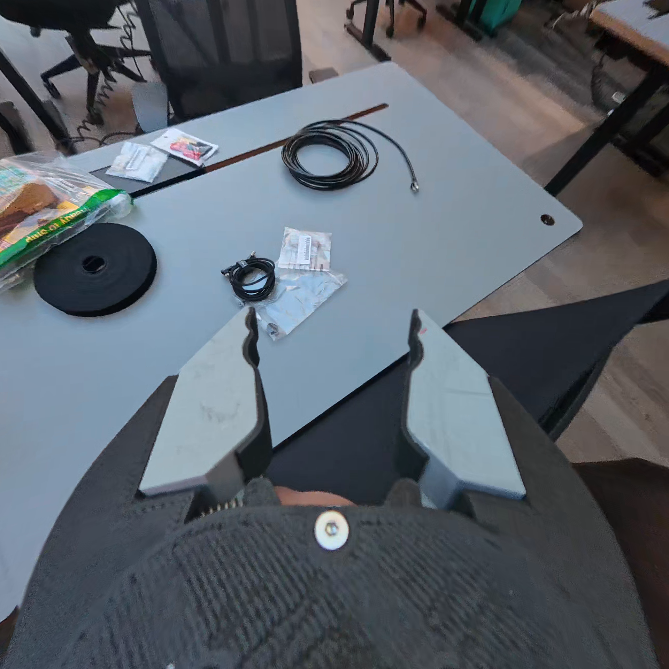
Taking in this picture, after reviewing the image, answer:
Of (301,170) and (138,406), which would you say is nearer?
(138,406)

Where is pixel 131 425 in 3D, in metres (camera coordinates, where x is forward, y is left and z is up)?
(0.073, 0.053, -0.024)

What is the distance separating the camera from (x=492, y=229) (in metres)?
0.653

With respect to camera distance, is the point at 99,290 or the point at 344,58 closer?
the point at 99,290

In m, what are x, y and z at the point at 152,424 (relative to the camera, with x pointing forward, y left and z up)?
(0.073, 0.048, -0.024)

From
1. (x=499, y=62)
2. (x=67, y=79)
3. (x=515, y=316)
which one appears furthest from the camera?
(x=499, y=62)

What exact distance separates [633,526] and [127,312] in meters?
0.737

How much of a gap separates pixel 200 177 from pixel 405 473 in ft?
2.437

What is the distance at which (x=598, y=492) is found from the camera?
0.329 metres

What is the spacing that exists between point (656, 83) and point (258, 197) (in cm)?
177.1

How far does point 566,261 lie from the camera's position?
1618mm

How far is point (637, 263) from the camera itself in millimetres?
1663

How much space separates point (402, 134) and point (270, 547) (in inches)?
36.38

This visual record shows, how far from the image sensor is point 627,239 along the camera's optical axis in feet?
5.677

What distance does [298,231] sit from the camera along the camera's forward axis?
59.4 centimetres

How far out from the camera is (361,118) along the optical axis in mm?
756

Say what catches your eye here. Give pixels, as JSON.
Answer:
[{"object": "small cable", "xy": [250, 277]}]

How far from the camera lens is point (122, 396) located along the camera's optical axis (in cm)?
44.5
